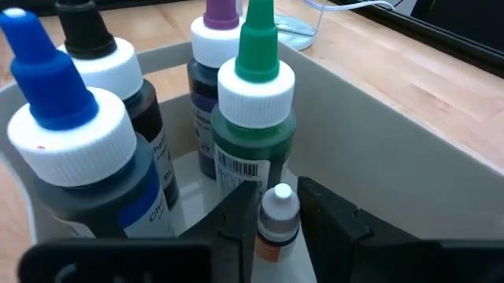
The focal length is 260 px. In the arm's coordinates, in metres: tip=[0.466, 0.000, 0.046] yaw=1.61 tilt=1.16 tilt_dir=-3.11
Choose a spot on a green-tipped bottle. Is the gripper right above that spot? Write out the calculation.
Green-tipped bottle: pixel (256, 118)
Going straight down, the gripper lands at: (277, 185)
Offset right in the image ~ -0.010 m
Offset up in the image ~ 0.003 m
Image right, in the arm's axes = (cos(yaw), sin(yaw)) = (cos(1.61), sin(1.61)) = (-0.039, 0.999)
Image up, in the arm's axes = (-sin(yaw), cos(yaw)) = (-0.999, -0.039)
Move = offset right * image right + offset up * image up = -0.010 * (-0.039, 0.999) + 0.003 * (-0.999, -0.039) = (-0.003, -0.010) m
New position = tip + move = (0.466, 0.000) + (-0.003, -0.010) = (0.463, -0.010) m
Length of the move = sqrt((-0.003)**2 + (-0.010)**2) = 0.010 m
Lined up (within 0.02 m)? 0.010 < 0.02, so yes
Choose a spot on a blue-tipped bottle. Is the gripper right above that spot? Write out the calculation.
Blue-tipped bottle: pixel (75, 157)
Going straight down, the gripper lands at: (277, 185)
Offset right in the image ~ -0.058 m
Offset up in the image ~ -0.021 m (measured parallel to the ground, though from here the point appears above the landing spot)
Image right, in the arm's axes = (cos(yaw), sin(yaw)) = (cos(1.61), sin(1.61)) = (-0.039, 0.999)
Image up, in the arm's axes = (-sin(yaw), cos(yaw)) = (-0.999, -0.039)
Move = offset right * image right + offset up * image up = -0.058 * (-0.039, 0.999) + (-0.021) * (-0.999, -0.039) = (0.023, -0.057) m
New position = tip + move = (0.466, 0.000) + (0.023, -0.057) = (0.489, -0.057) m
Length of the move = sqrt(0.023**2 + (-0.057)**2) = 0.061 m
Lined up (within 0.02 m)? 0.061 >= 0.02, so no
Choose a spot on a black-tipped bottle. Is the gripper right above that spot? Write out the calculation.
Black-tipped bottle: pixel (110, 71)
Going straight down, the gripper lands at: (277, 185)
Offset right in the image ~ -0.061 m
Offset up in the image ~ 0.015 m
Image right, in the arm's axes = (cos(yaw), sin(yaw)) = (cos(1.61), sin(1.61)) = (-0.039, 0.999)
Image up, in the arm's axes = (-sin(yaw), cos(yaw)) = (-0.999, -0.039)
Move = offset right * image right + offset up * image up = -0.061 * (-0.039, 0.999) + 0.015 * (-0.999, -0.039) = (-0.013, -0.062) m
New position = tip + move = (0.466, 0.000) + (-0.013, -0.062) = (0.453, -0.062) m
Length of the move = sqrt((-0.013)**2 + (-0.062)**2) = 0.063 m
Lined up (within 0.02 m)? 0.063 >= 0.02, so no
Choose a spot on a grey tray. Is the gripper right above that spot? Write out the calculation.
Grey tray: pixel (409, 170)
Going straight down, the gripper lands at: (277, 185)
Offset right in the image ~ 0.059 m
Offset up in the image ~ 0.007 m
Image right, in the arm's axes = (cos(yaw), sin(yaw)) = (cos(1.61), sin(1.61)) = (-0.039, 0.999)
Image up, in the arm's axes = (-sin(yaw), cos(yaw)) = (-0.999, -0.039)
Move = offset right * image right + offset up * image up = 0.059 * (-0.039, 0.999) + 0.007 * (-0.999, -0.039) = (-0.009, 0.059) m
New position = tip + move = (0.466, 0.000) + (-0.009, 0.059) = (0.457, 0.059) m
Length of the move = sqrt((-0.009)**2 + 0.059**2) = 0.060 m
Lined up (within 0.02 m)? 0.060 >= 0.02, so no
